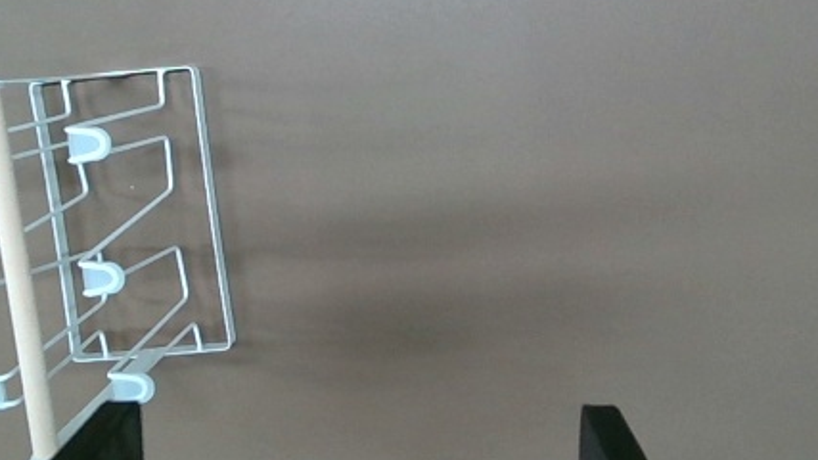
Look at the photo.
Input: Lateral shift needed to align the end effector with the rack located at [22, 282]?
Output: It comes to 21.2 centimetres to the left.
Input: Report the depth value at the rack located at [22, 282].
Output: The depth is 42.0 centimetres.
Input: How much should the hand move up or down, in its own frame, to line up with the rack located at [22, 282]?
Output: Go 4.3 centimetres down.
